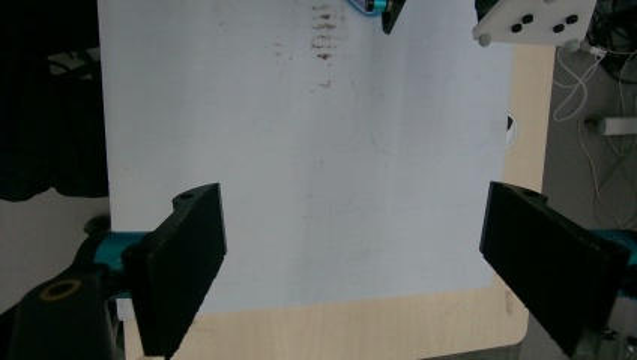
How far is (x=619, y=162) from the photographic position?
4.184ft

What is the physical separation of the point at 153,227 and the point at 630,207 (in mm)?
1730

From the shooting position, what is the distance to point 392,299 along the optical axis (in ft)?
1.513

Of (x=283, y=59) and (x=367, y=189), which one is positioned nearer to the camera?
(x=283, y=59)

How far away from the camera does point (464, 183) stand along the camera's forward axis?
0.446 m

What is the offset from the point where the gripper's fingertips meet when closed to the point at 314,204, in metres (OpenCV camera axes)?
(-0.013, 0.025, 0.292)

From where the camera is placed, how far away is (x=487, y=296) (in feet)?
1.617

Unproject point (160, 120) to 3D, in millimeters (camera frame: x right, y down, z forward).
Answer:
(-173, -65, 356)

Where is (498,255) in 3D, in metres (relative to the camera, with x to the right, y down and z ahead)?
(0.053, 0.022, 0.096)

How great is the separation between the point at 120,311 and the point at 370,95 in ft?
1.272

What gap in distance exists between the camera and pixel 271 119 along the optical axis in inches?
14.99

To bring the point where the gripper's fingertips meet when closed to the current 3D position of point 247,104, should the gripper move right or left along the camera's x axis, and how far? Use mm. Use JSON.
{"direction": "left", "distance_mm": 90}

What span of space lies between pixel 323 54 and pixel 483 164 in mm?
262

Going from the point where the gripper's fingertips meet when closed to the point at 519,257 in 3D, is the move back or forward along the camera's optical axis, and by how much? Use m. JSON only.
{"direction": "back", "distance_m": 0.026}

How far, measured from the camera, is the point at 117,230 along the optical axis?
36.6 cm

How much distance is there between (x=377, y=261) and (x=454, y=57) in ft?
0.933

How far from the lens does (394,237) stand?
17.06 inches

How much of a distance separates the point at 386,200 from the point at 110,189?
324 millimetres

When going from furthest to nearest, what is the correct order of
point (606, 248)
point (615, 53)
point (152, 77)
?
point (615, 53), point (152, 77), point (606, 248)

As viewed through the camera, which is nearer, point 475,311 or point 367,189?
point 367,189

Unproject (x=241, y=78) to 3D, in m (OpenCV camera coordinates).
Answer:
(-0.087, -0.114, 0.368)

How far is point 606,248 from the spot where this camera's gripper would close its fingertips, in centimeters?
6.9

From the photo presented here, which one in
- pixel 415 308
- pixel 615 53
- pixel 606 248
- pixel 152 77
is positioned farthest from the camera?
pixel 615 53

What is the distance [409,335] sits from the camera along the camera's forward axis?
474mm

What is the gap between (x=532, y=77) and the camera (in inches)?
18.43

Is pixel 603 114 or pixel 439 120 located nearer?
pixel 439 120

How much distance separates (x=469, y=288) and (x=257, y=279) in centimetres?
31.2
